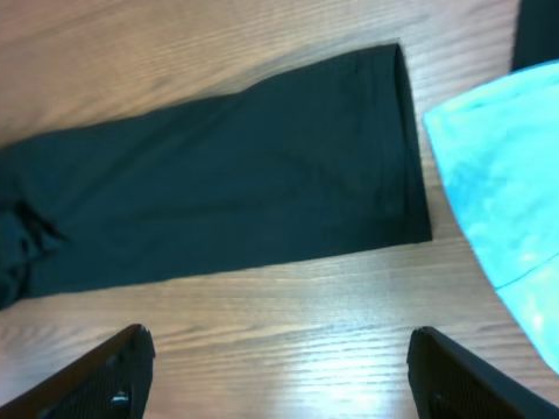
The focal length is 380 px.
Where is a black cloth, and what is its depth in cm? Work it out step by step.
Location: (261, 176)
Edge pixels: (162, 109), (191, 274)
Apparent span = √((191 − 162)² + (274 − 109)²) = 168 px
Actual span ≈ 18.7 cm
Distance from the camera = focal length × actual span / apparent span = 380 × 18.7 / 168 = 42.3 cm
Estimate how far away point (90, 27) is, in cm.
42.5
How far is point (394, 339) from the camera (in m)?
0.377
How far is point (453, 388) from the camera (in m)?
0.072
